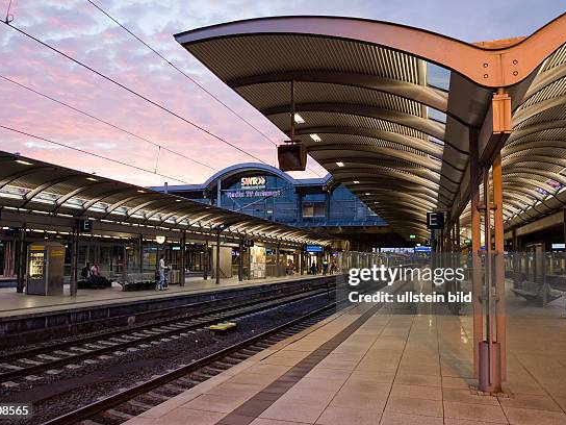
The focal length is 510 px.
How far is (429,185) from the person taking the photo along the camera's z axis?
1566 centimetres

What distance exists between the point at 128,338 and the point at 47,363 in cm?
362

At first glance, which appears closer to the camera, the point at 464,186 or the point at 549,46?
the point at 549,46

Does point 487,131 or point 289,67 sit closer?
point 487,131

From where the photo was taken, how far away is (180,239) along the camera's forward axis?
2502cm

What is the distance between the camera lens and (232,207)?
66.6 m

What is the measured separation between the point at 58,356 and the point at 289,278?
3177cm

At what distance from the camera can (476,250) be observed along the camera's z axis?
7.21m

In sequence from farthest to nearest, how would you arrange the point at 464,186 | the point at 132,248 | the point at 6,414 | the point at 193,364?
the point at 132,248 > the point at 464,186 > the point at 193,364 > the point at 6,414

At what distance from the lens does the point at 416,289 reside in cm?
1436

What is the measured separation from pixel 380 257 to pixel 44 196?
44.0ft

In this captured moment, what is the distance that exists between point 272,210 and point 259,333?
51354 millimetres

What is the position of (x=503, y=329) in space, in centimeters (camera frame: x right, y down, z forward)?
(263, 140, 616)

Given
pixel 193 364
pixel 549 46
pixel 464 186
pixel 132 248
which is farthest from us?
pixel 132 248

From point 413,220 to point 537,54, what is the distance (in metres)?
23.1

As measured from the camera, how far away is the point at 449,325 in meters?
13.2

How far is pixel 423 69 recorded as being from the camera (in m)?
6.93

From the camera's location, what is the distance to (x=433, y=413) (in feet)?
17.8

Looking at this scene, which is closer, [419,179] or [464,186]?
[464,186]

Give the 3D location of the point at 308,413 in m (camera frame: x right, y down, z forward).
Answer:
(0.27, 2.10, 5.39)

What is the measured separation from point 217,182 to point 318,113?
5816cm

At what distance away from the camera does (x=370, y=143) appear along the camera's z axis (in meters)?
11.2

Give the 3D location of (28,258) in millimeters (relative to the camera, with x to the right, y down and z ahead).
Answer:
(-9418, 1713, 18892)
